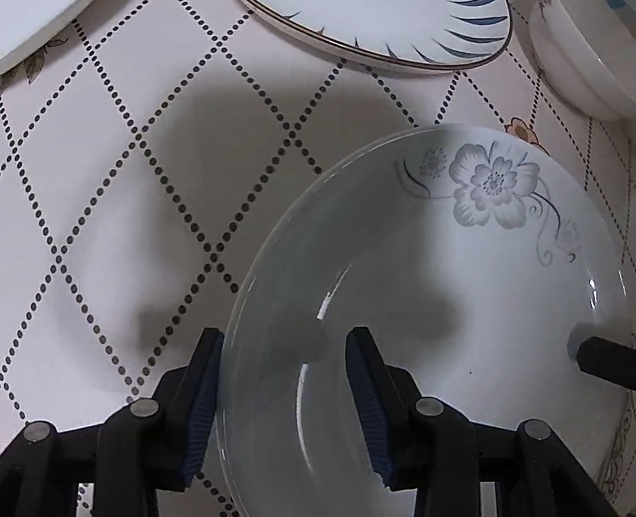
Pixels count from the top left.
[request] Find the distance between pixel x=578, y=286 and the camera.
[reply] Around 16.6 centimetres.
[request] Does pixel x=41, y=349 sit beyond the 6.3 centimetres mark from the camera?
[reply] Yes.
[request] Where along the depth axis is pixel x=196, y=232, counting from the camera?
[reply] Around 14.3 centimetres.
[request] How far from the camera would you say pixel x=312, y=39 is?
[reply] Around 15.2 centimetres.
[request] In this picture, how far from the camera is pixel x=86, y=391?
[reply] Around 12.3 centimetres.
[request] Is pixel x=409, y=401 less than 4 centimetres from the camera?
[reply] No.
